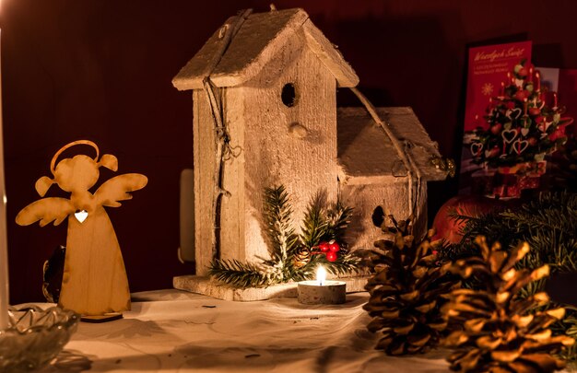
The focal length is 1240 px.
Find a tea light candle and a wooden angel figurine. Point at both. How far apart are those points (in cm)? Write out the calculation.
Tea light candle: pixel (322, 290), depth ≈ 96.4 cm
Wooden angel figurine: pixel (86, 230), depth ≈ 90.7 cm
Difference in the image plane ≈ 18.1 cm
Depth difference = 96.4 − 90.7 = 5.7 cm
Straight-line distance = √(difference in the image plane² + depth difference²) = √(18.1² + 5.7²) = 19.0 cm
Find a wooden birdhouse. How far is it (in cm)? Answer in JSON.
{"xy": [283, 133], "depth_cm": 102.1}
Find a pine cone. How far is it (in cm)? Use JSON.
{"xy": [407, 292], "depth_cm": 81.4}
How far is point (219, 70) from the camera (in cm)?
99.6
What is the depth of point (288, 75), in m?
1.02
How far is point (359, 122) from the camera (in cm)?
109.3
